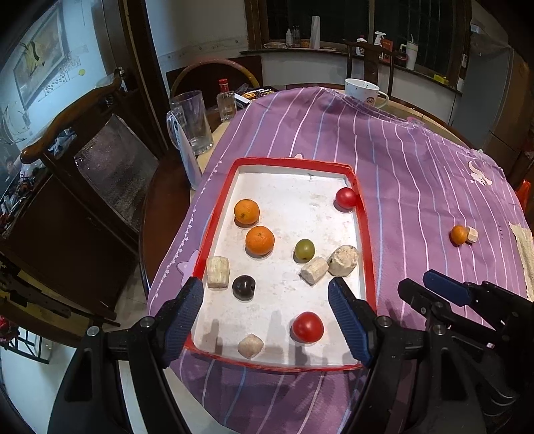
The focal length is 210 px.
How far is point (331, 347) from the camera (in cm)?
18.7
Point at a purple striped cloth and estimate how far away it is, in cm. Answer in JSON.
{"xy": [423, 184], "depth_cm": 32.2}
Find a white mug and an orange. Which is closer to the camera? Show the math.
White mug: pixel (364, 91), depth ~ 41.2 cm
Orange: pixel (260, 238), depth ~ 24.2 cm
Depths: 24.2 < 41.2
Closer: orange
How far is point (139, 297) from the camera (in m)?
1.003
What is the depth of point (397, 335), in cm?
6.0
